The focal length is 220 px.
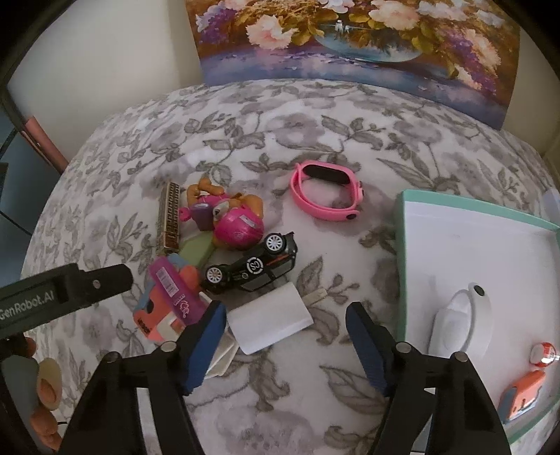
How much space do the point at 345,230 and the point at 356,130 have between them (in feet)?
0.433

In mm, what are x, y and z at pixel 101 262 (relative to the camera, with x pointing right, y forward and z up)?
(-222, 191, -19)

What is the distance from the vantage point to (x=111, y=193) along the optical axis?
24.0 cm

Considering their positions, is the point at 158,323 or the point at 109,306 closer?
the point at 158,323

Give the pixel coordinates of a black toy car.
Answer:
(252, 267)

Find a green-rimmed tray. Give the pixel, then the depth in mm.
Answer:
[401,252], 132 mm

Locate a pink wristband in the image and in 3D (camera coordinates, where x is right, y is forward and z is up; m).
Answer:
(327, 190), at (0.038, 0.182, 0.049)

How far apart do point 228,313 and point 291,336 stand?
5.1cm

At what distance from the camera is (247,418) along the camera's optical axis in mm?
117

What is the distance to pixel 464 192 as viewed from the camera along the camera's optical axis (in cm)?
16.2

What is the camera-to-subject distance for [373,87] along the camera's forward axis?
25.5 centimetres

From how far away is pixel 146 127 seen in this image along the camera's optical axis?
1.006ft

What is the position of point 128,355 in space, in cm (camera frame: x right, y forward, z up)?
(-14.7, 14.4, -10.3)

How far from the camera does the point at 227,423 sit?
0.116m

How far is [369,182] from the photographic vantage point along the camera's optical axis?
18.0 centimetres

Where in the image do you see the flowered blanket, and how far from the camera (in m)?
[280,402], 0.121 m

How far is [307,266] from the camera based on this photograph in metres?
0.158

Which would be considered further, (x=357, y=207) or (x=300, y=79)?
(x=300, y=79)

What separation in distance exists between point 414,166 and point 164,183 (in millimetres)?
281

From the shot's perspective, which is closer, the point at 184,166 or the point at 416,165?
the point at 416,165

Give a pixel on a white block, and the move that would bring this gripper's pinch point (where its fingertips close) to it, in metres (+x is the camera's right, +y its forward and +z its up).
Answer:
(269, 320), offset (-0.009, -0.021, -0.002)

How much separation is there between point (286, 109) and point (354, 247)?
0.209 meters
